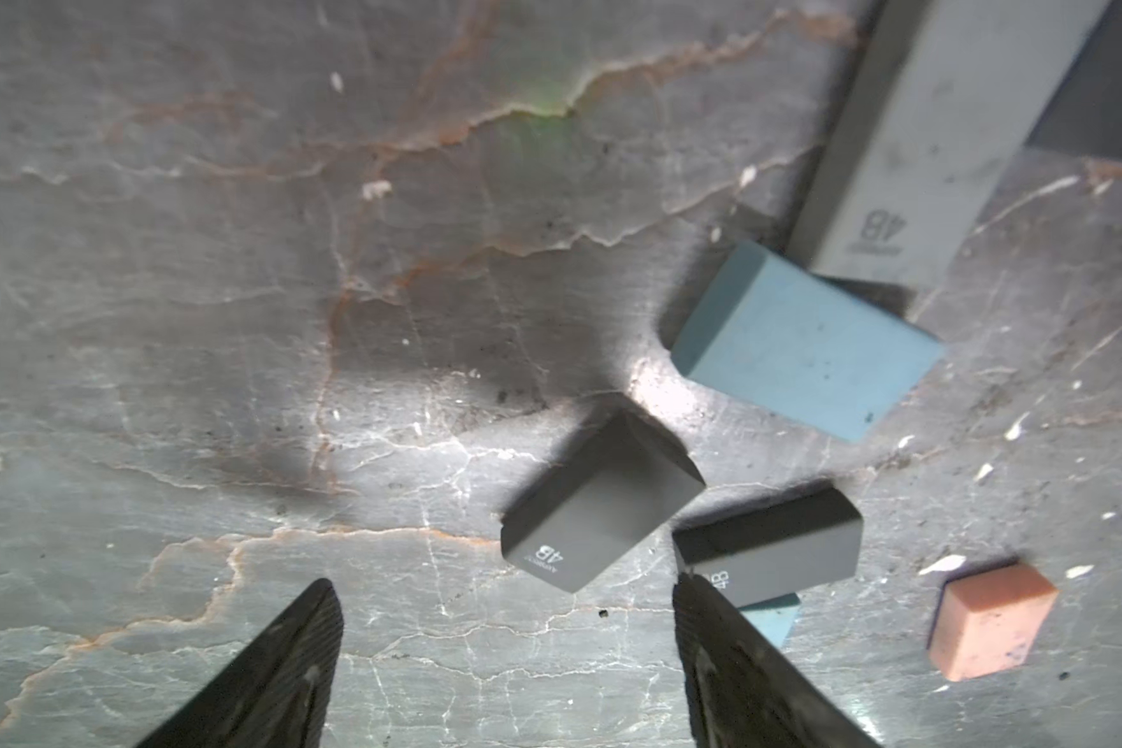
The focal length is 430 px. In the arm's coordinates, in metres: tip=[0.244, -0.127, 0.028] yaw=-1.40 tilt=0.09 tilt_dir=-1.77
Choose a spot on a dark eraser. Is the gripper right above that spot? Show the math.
Dark eraser: at (600, 510)
Spot straight below the gripper: (505, 566)
Error right in the picture ≈ 0.021 m
Error up in the picture ≈ 0.017 m
Picture right, in the arm's axes = (cos(yaw), sin(yaw)) = (cos(-1.40), sin(-1.40)) = (0.170, -0.985)
Picture up, in the arm's axes = (-sin(yaw), cos(yaw)) = (0.985, 0.170)
Move = error right * picture right + error up * picture up = 0.021 * (0.170, -0.985) + 0.017 * (0.985, 0.170) = (0.020, -0.018) m
Goal = tip + move = (0.244, -0.127) + (0.020, -0.018) = (0.264, -0.145) m
Distance to move = sqrt(0.020^2 + (-0.018)^2) = 0.027 m
Lined up (within 0.02 m)? 0.027 >= 0.02, so no
